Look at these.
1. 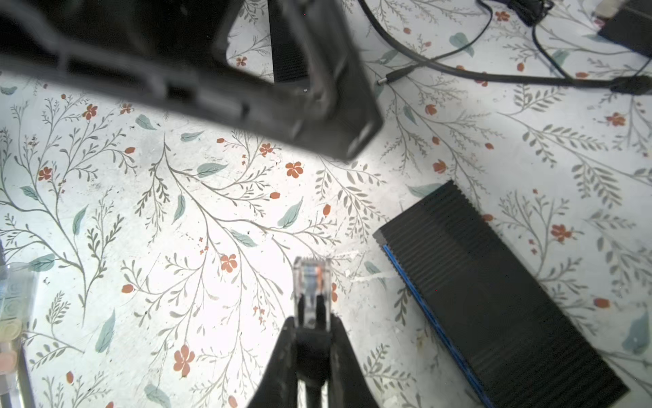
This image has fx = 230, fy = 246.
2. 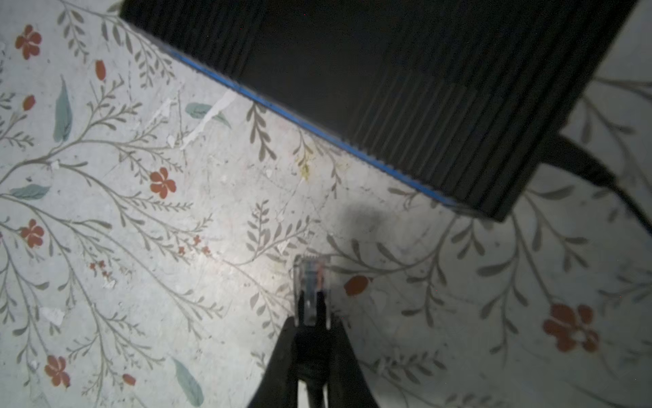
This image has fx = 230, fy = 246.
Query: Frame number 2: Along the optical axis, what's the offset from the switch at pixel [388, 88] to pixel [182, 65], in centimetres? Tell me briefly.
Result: Around 3.9 centimetres, I think.
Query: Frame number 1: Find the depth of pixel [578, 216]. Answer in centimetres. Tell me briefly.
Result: The depth is 17.7 centimetres.
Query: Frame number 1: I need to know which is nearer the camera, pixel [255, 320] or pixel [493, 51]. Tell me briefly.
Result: Pretty sure it's pixel [255, 320].
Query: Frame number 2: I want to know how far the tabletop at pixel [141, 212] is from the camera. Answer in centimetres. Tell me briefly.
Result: 11.5 centimetres, roughly.
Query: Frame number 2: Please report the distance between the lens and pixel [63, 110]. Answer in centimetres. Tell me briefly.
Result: Maybe 12.0 centimetres.
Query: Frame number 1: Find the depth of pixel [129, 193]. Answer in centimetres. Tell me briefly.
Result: Roughly 22.8 centimetres from the viewpoint.
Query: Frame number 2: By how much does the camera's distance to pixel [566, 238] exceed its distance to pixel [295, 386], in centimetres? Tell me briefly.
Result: Estimated 2.3 centimetres.
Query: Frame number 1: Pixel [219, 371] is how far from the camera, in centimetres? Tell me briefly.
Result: Maybe 17.3 centimetres.
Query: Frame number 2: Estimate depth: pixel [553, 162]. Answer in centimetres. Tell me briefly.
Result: The camera is 8.3 centimetres from pixel [553, 162].
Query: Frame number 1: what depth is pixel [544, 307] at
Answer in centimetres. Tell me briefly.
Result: Somewhere near 14.1 centimetres.
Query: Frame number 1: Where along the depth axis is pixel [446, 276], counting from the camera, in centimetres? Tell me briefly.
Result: 15.2 centimetres or so.
